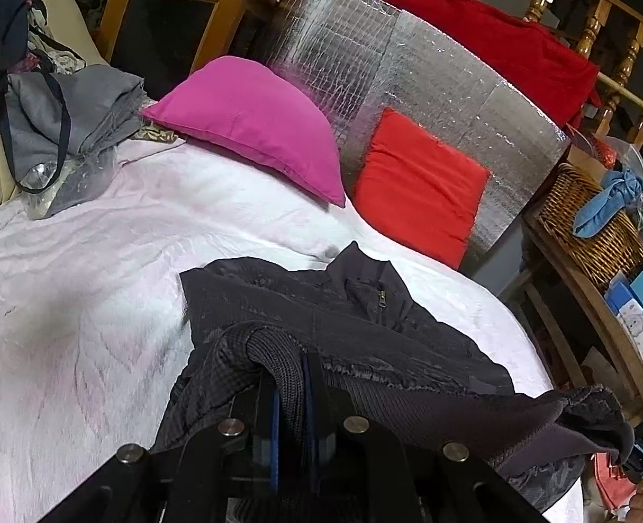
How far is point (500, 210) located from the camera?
3.331 ft

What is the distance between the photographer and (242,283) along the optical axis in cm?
37.8

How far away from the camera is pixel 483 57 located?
0.762 meters

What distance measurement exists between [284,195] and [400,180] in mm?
408

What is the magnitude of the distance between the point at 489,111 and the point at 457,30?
0.878 feet

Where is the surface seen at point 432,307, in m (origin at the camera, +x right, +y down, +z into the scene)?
(0.222, 0.088, 0.622)

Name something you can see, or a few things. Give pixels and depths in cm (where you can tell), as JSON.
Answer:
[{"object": "grey bag", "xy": [70, 116], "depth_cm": 34.5}, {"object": "dark jacket", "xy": [339, 308]}, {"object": "silver quilted foil panel", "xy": [435, 73], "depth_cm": 81.0}, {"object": "bed", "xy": [38, 297], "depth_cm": 26.4}, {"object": "red cushion", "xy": [419, 185], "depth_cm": 87.0}, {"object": "magenta pillow", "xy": [254, 127], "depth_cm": 51.0}]

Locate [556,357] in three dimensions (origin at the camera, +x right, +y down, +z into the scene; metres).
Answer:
(0.826, 0.313, 0.885)

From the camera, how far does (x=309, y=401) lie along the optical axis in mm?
91

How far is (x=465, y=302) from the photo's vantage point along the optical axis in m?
0.733

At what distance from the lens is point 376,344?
0.376 m

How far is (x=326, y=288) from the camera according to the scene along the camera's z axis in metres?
0.472

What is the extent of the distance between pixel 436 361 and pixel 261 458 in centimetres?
39.7

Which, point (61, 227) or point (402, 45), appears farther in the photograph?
point (402, 45)

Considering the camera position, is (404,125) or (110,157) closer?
(110,157)

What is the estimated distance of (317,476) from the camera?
0.216 feet

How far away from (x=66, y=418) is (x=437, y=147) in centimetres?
102.6

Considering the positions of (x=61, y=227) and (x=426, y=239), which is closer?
(x=61, y=227)
